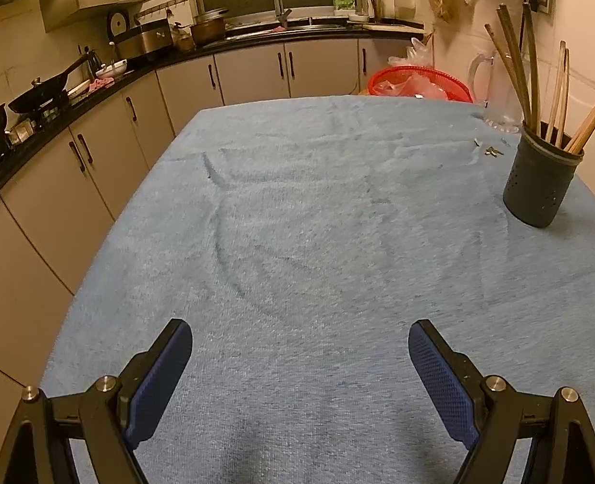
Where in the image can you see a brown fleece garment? I can't find the brown fleece garment in this picture.
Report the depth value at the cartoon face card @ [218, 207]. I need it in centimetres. I can't spot any cartoon face card.
